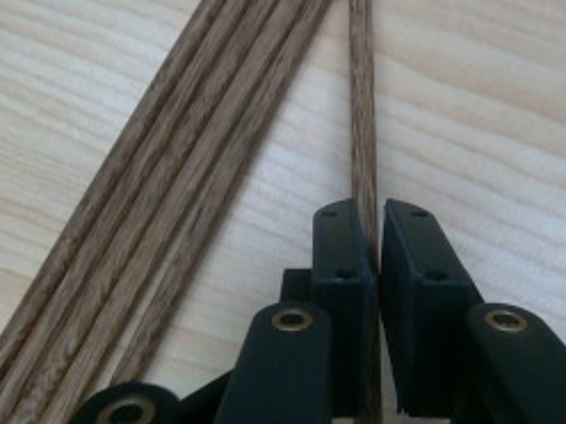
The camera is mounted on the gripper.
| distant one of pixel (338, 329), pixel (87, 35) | pixel (87, 35) |
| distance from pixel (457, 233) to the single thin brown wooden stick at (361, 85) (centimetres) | 5 |
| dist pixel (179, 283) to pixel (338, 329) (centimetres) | 6 |
